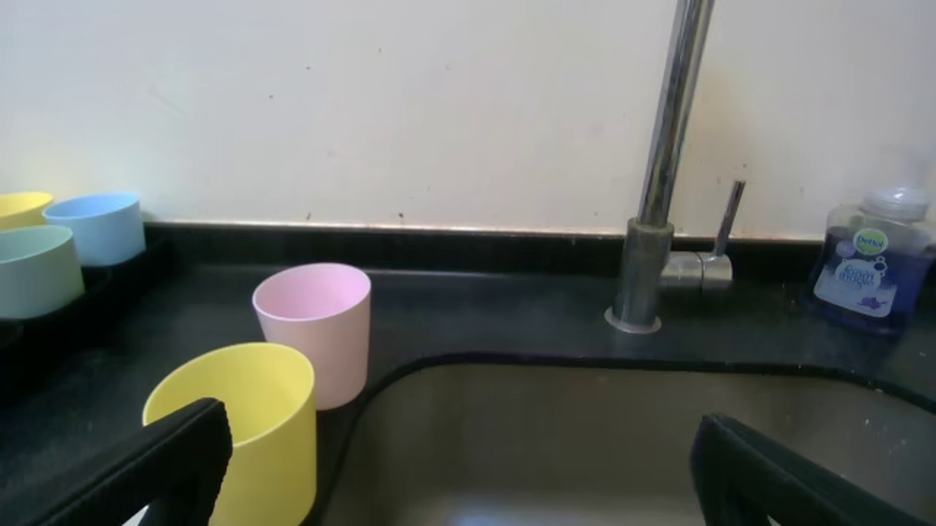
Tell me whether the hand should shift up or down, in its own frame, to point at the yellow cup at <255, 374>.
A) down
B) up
A) down
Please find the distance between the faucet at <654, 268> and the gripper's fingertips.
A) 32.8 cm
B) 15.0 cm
A) 32.8 cm
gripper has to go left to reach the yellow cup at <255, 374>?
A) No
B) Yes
B) Yes
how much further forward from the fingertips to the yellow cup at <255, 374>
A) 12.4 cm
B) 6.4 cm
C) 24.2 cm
A) 12.4 cm
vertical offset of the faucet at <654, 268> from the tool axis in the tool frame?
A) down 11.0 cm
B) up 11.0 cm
A) down 11.0 cm
